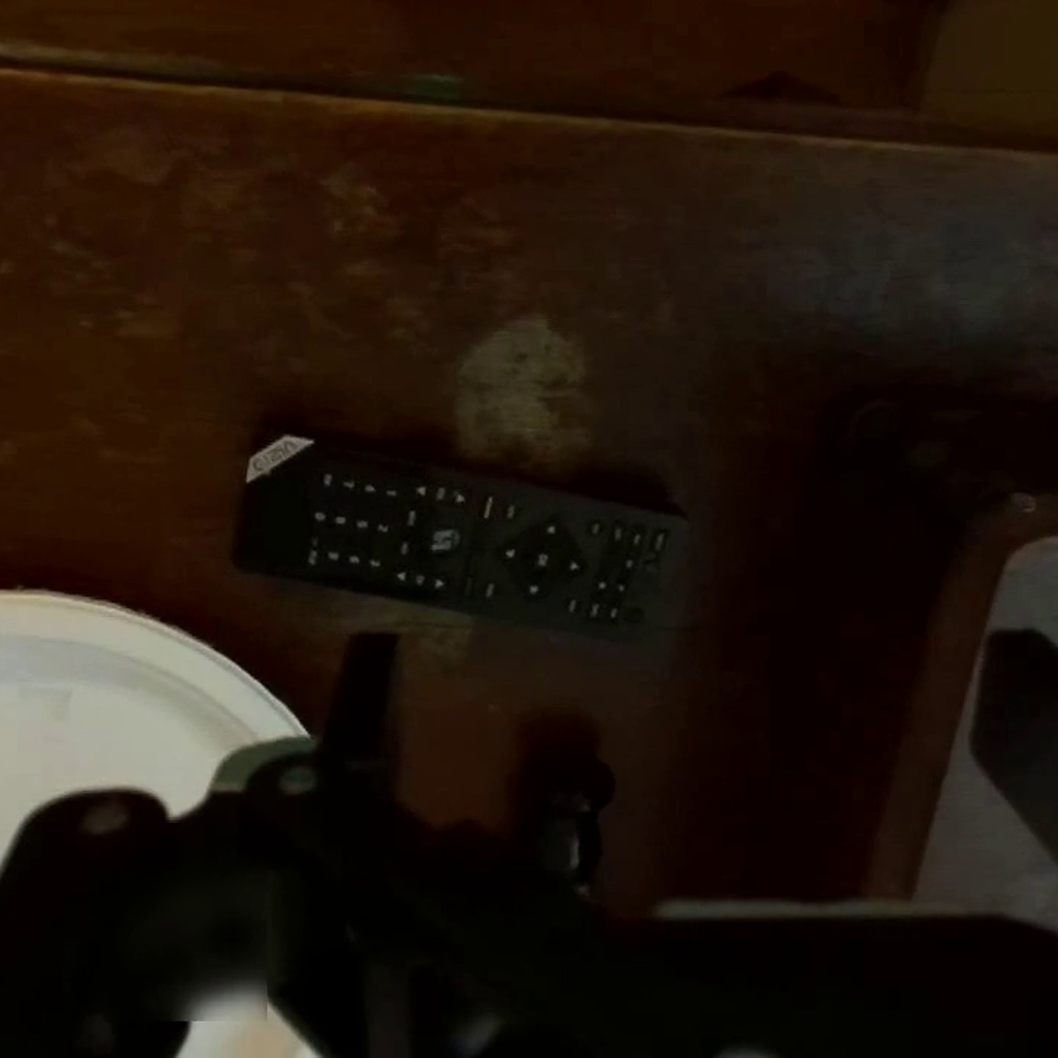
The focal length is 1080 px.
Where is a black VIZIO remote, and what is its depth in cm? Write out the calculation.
Location: (360, 523)
Edges: (244, 497), (674, 582)
Size in the image = sqrt((674 - 244)^2 + (582 - 497)^2) = 438 px
True size: about 16.1 cm
Distance = focal length * true size / size in the image = 1080 * 16.1 / 438 = 39.7 cm
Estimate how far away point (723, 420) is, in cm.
40.7
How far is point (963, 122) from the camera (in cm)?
37.4
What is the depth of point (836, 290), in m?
0.389
